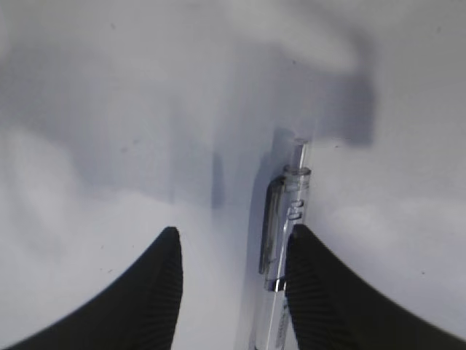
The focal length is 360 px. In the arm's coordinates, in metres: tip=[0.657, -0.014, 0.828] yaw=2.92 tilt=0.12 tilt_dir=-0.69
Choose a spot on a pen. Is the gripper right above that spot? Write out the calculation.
Pen: at (288, 189)
Where the gripper would land: (237, 198)
Error right in the picture ≈ 0.021 m
Error up in the picture ≈ 0.009 m
Picture right, in the arm's axes = (cos(yaw), sin(yaw)) = (cos(2.92), sin(2.92)) = (-0.976, 0.220)
Picture up, in the arm's axes = (-sin(yaw), cos(yaw)) = (-0.220, -0.976)
Move = error right × picture right + error up × picture up = 0.021 × (-0.976, 0.220) + 0.009 × (-0.220, -0.976) = (-0.022, -0.004) m
Goal = tip + move = (0.657, -0.014) + (-0.022, -0.004) = (0.635, -0.018) m
Length of the move = √((-0.022)² + (-0.004)²) = 0.022 m
Lined up (within 0.02 m)? 0.022 ≥ 0.02, so no
